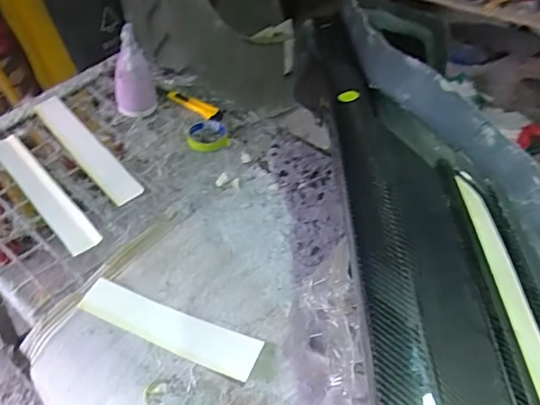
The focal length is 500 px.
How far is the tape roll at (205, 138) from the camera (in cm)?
104.7
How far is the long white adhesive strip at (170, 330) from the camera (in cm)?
75.9
